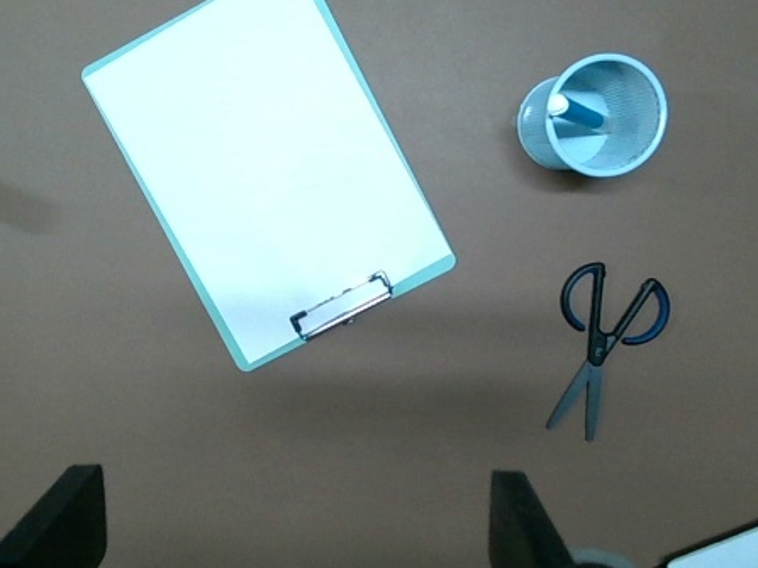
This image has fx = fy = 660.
If the clipboard at 243,116 were picked up and set down at the scissors, it would have traveled across the image to the right.
Considering only the image's vertical axis, the way the clipboard at 243,116 lies from the scissors is up.
